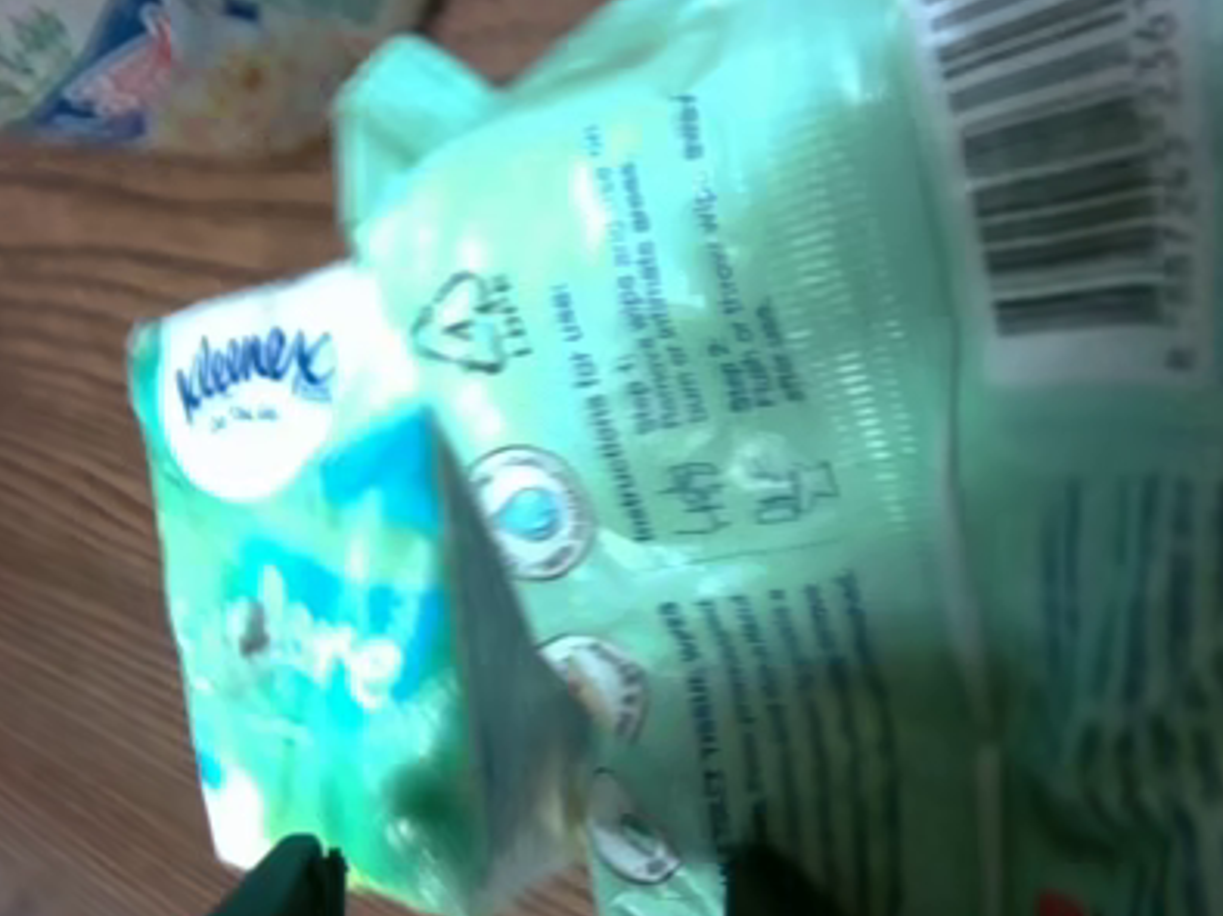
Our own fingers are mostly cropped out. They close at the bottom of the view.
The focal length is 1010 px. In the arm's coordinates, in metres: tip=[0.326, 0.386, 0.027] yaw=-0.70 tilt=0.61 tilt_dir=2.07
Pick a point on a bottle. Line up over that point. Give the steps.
Bottle: at (190, 60)
Going straight down, the gripper lands at: (612, 845)
Offset right in the picture ≈ -0.049 m
Offset up in the picture ≈ 0.079 m
Picture right, in the arm's axes = (cos(yaw), sin(yaw)) = (cos(-0.70), sin(-0.70)) = (0.765, -0.644)
Picture up, in the arm's axes = (-sin(yaw), cos(yaw)) = (0.644, 0.765)
Move = offset right · picture right + offset up · picture up = -0.049 · (0.765, -0.644) + 0.079 · (0.644, 0.765) = (0.013, 0.092) m
Target = tip + move = (0.326, 0.386) + (0.013, 0.092) = (0.339, 0.478) m
Distance to move = √(0.013² + 0.092²) = 0.093 m
Lined up already (within 0.02 m)? 0.093 ≥ 0.02, so no
